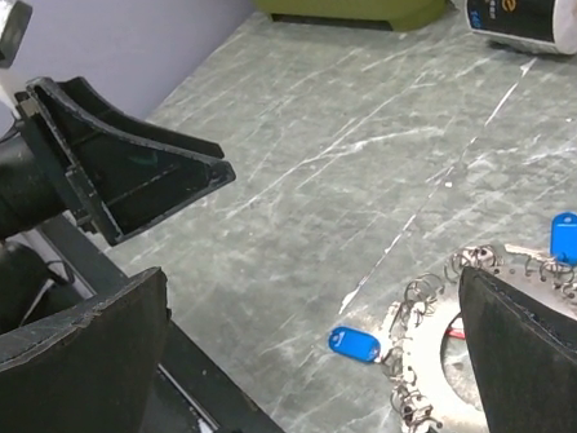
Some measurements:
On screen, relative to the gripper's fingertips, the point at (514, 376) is lower.
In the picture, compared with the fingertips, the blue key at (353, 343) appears lower.
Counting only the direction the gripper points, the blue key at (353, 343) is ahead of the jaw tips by 4.0 in.
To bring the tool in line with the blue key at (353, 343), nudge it right.
